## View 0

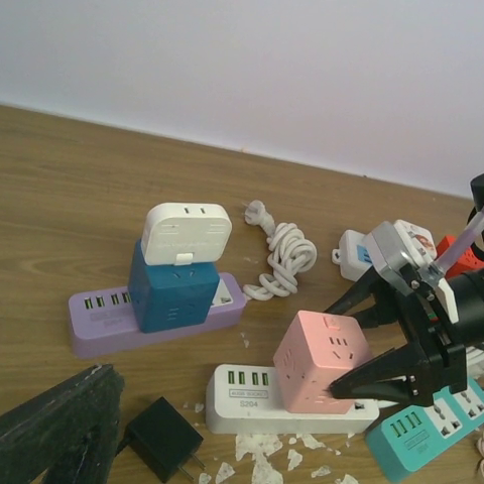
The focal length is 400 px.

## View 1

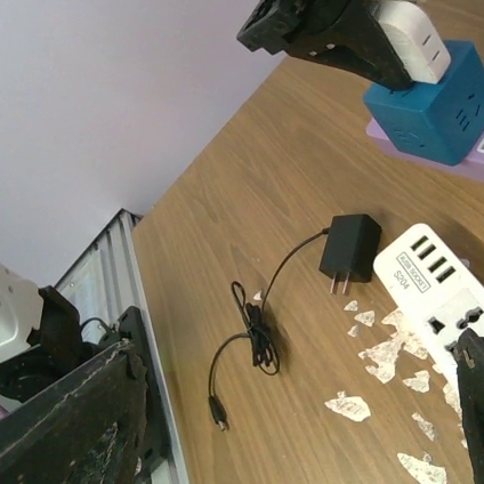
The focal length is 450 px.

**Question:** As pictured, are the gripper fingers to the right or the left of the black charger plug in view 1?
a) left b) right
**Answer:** a

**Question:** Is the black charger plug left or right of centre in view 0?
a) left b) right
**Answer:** a

